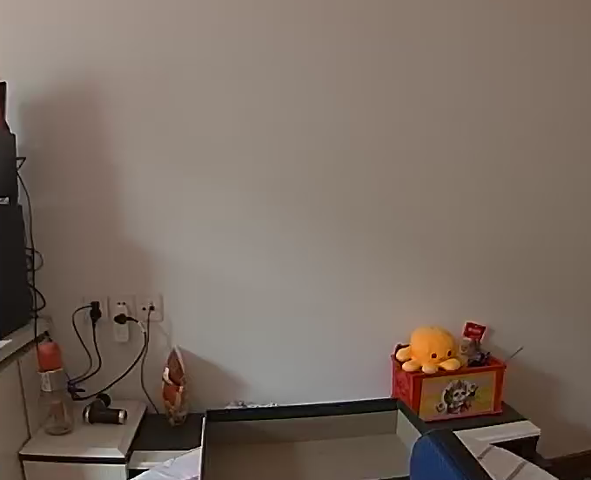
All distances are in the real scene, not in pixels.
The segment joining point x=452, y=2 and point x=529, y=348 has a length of 1.21 m.
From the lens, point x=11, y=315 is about 1.31 m away.
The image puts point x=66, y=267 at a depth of 1.53 m.
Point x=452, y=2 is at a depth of 1.69 m.
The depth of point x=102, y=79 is 1.54 m.
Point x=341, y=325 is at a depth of 1.64 m.
